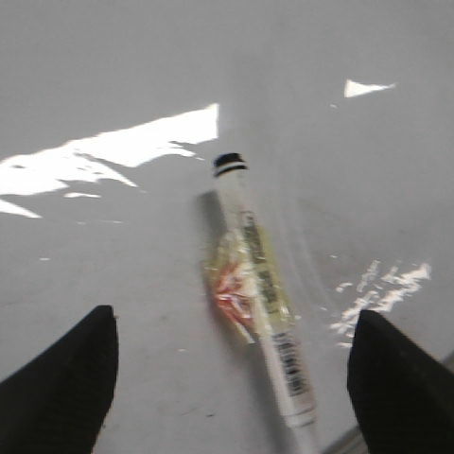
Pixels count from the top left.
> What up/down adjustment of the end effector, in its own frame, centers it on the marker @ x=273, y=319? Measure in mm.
down: 35
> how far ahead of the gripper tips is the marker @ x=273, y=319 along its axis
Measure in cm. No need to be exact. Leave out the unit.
6
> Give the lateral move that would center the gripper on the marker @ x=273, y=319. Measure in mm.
right: 17
